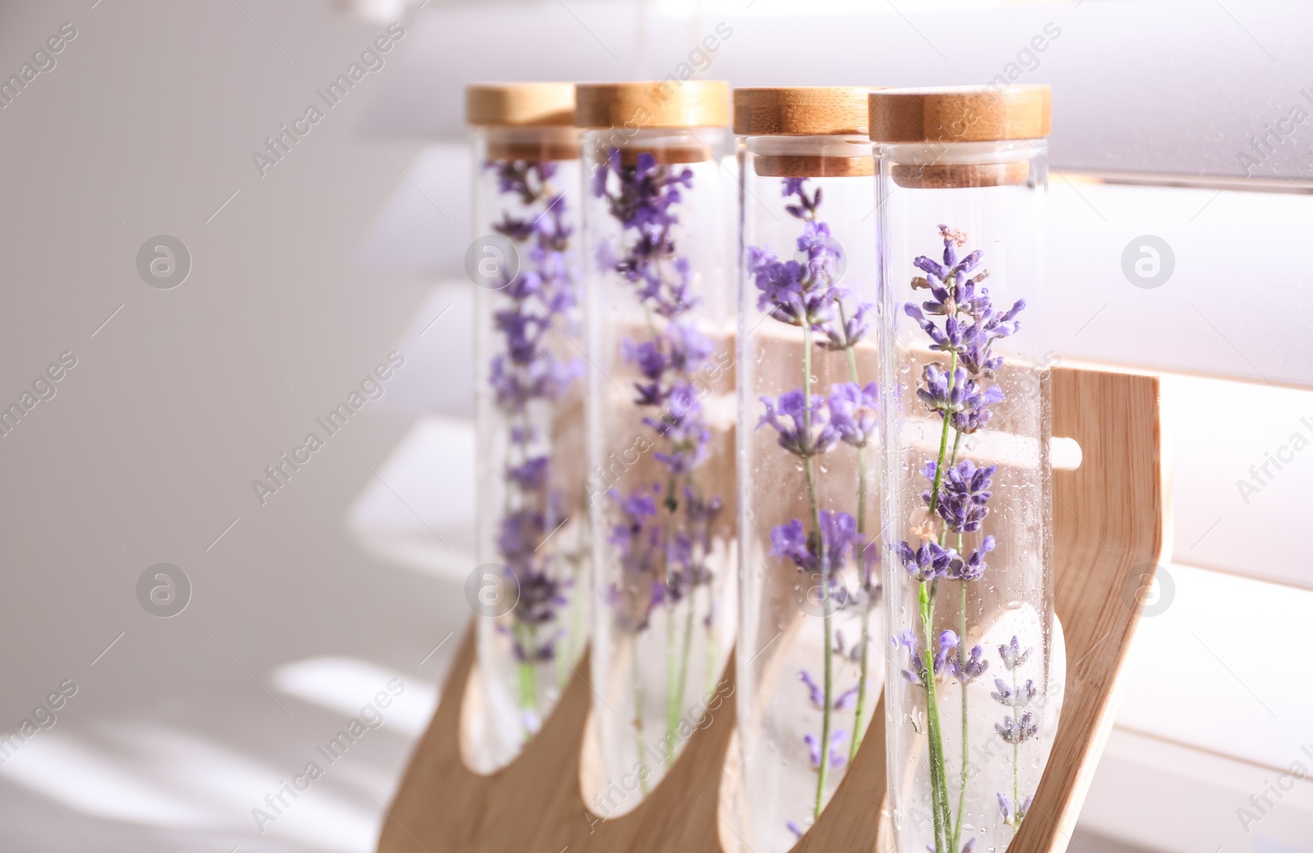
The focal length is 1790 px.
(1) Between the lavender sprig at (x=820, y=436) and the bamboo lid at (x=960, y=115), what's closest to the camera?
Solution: The bamboo lid.
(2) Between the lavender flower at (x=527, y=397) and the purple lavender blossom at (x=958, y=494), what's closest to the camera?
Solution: The purple lavender blossom.
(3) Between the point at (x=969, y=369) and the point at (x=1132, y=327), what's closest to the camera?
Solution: The point at (x=969, y=369).
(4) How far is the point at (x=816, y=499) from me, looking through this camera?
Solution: About 327 mm.
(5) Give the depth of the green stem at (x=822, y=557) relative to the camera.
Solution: About 327 mm.
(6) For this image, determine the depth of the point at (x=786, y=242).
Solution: About 322 mm.
